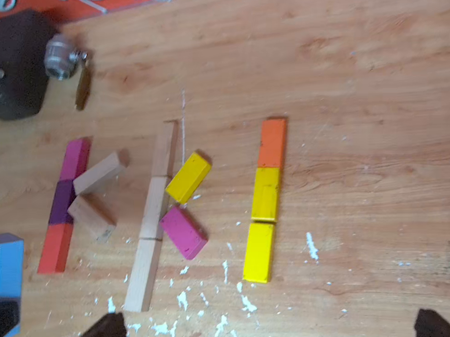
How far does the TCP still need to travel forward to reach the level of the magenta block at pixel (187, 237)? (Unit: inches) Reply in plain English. Counting only the direction the gripper points, the magenta block at pixel (187, 237) is ahead of the jaw tips by 8.9 in.
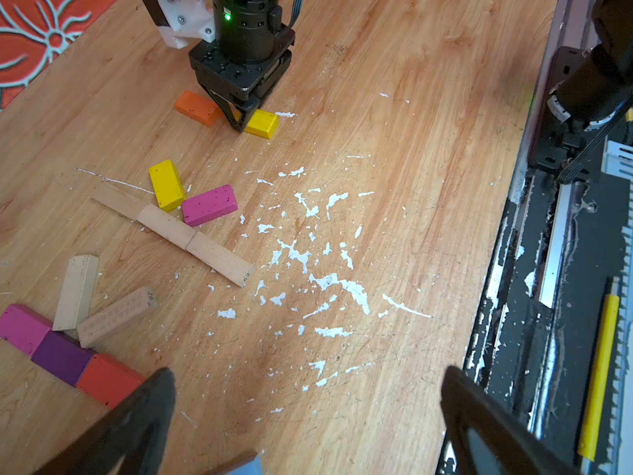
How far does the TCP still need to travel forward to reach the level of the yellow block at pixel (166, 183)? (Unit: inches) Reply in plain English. Counting only the direction the gripper points, the yellow block at pixel (166, 183) is ahead of the jaw tips by 10.0 in.
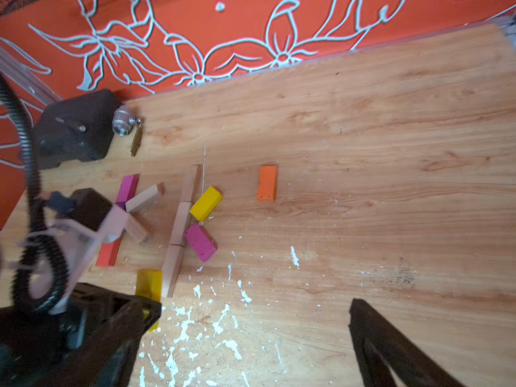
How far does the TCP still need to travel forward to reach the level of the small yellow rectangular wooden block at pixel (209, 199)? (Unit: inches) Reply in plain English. Counting only the direction the gripper points, the small yellow rectangular wooden block at pixel (209, 199) is ahead of the jaw tips by 11.3 in.
